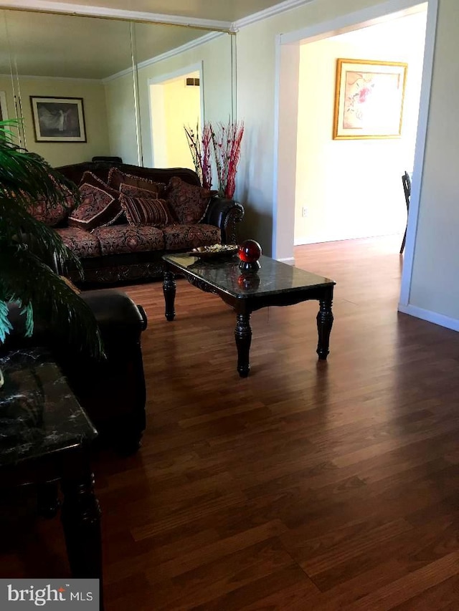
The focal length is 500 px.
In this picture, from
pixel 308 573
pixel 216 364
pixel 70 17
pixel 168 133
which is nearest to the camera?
pixel 308 573

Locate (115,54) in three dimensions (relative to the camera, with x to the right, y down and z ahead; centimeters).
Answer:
(-121, -268, 535)

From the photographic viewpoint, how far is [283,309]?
4059 mm

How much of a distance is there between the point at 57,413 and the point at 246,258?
197cm

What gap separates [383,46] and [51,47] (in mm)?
3967

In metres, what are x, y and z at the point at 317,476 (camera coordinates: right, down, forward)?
(0.34, 0.67, 1.97)

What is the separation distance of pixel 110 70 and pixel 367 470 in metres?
5.04

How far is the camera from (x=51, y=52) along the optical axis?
5.16 m

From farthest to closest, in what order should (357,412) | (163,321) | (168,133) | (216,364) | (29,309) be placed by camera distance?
(168,133)
(163,321)
(216,364)
(357,412)
(29,309)

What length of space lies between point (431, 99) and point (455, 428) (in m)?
2.27

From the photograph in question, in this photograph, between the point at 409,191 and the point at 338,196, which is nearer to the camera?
the point at 409,191

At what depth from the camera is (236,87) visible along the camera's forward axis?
561cm

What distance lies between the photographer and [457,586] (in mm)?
1476

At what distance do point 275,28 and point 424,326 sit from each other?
3.26 m

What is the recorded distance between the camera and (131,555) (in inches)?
62.4

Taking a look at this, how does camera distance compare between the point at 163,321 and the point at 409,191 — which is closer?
the point at 163,321

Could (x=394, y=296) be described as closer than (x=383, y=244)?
Yes

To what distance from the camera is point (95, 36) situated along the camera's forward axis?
16.8 ft

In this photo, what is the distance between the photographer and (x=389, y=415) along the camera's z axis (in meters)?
2.42

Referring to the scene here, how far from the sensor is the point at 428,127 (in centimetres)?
346

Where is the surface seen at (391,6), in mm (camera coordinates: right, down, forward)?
(1173, -2165, 3623)

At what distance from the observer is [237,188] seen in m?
5.92

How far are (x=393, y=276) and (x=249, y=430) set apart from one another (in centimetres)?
316
